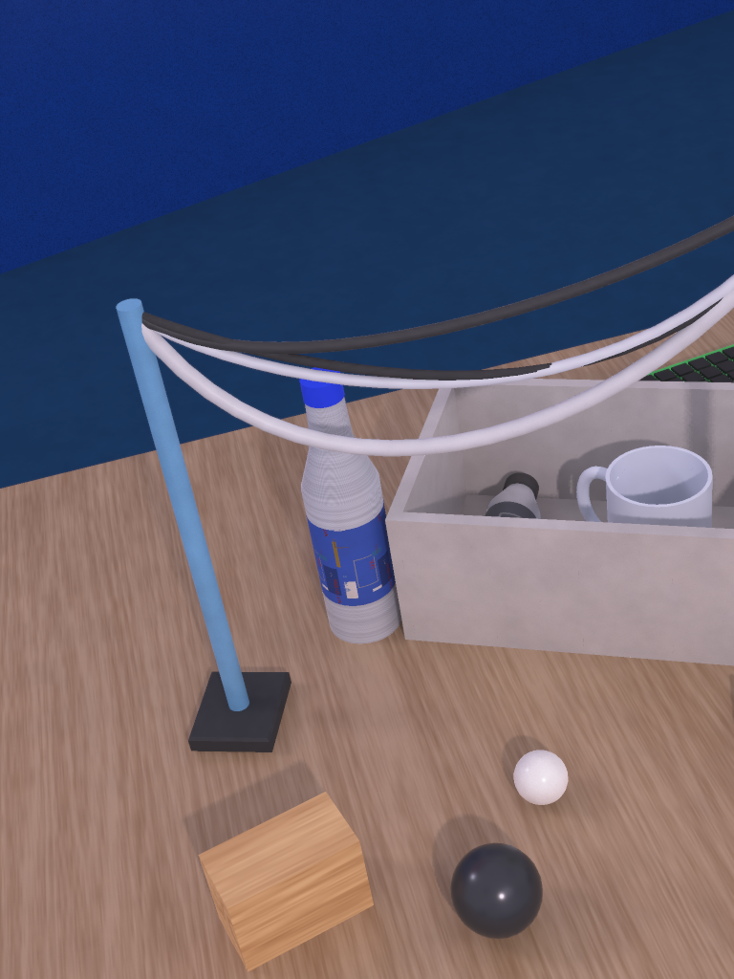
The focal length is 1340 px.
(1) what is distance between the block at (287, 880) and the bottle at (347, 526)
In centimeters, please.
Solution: 28.1 centimeters.
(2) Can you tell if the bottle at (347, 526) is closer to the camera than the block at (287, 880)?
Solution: No.
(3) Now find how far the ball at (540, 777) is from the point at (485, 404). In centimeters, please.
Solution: 36.3 centimeters.
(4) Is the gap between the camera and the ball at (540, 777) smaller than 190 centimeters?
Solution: Yes.
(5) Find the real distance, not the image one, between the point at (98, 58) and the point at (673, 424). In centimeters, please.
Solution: 281.3 centimeters.
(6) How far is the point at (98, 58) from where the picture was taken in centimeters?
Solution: 351.6 centimeters.
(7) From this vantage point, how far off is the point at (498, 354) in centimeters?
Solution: 293.2 centimeters.
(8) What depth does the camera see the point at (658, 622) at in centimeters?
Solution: 98.3 centimeters.
